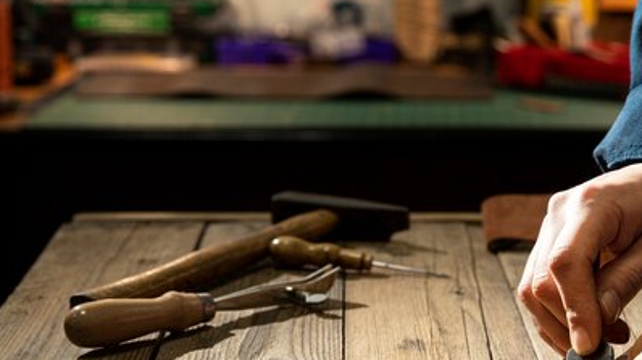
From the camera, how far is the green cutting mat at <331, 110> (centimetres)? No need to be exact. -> 272 cm.
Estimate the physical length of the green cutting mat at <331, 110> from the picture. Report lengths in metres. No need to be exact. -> 0.80 m.
